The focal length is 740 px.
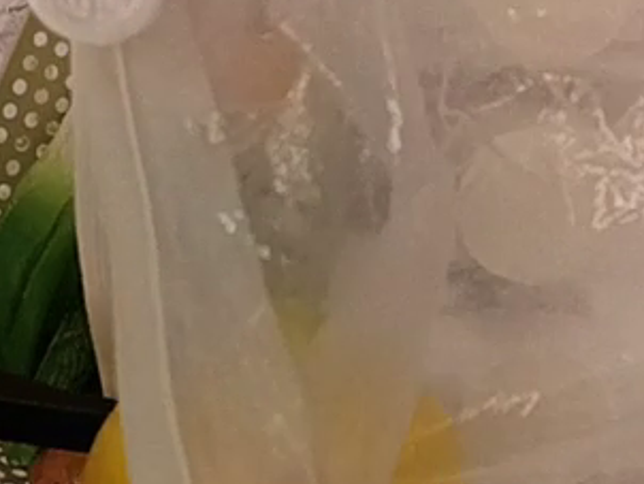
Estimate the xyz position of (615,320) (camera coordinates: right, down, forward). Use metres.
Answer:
(0.113, 0.028, 0.267)

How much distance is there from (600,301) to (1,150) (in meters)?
0.324

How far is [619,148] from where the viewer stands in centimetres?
28.1

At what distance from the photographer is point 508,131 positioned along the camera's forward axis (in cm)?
30.8

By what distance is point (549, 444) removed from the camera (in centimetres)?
26.9

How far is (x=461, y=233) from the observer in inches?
12.16

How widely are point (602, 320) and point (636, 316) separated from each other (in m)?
0.014

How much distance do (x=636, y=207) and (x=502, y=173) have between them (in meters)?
0.060

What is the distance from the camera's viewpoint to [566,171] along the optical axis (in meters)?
0.291

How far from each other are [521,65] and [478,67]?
20 millimetres

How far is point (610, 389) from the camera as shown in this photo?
0.859 ft

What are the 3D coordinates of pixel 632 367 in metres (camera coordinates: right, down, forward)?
(0.118, 0.045, 0.259)

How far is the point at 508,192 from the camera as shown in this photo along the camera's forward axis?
0.302m

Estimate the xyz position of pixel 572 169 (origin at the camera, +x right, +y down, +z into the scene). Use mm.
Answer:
(102, -31, 290)

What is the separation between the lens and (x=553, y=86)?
0.989ft

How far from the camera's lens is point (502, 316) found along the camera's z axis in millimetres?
292

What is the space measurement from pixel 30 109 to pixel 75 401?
30.8cm

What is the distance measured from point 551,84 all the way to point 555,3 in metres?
0.041
